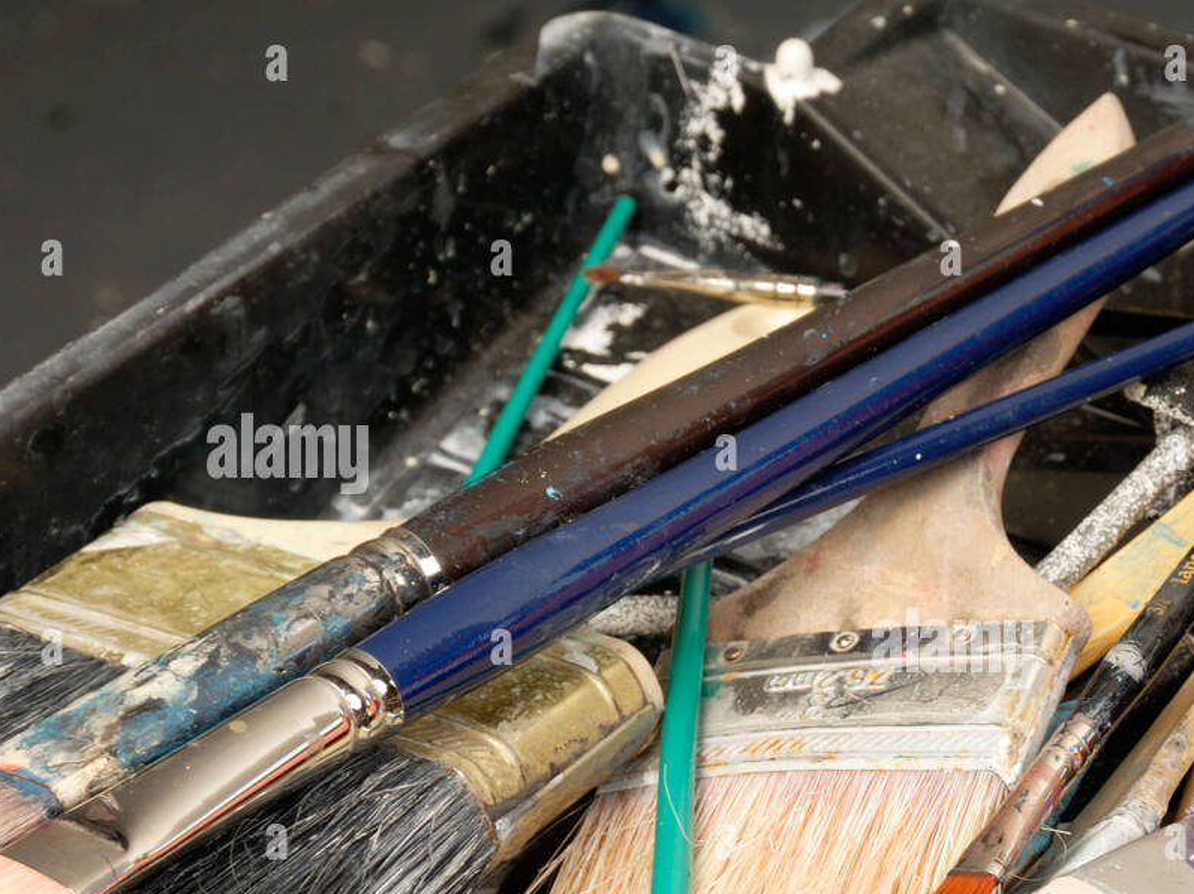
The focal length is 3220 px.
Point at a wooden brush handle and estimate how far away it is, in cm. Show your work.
Position in the image: (944, 500)
Opposite edges: (857, 626), (1127, 120)
Span in pixels = √((1127 − 857)² + (626 − 120)²) = 574 px
Physical span ≈ 11.7 cm
Distance from the camera = focal length × physical span ÷ span in pixels = 3220 × 11.7 ÷ 574 = 65.6 cm
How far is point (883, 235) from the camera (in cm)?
78.8
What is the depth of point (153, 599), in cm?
62.7
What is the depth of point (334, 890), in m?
0.572
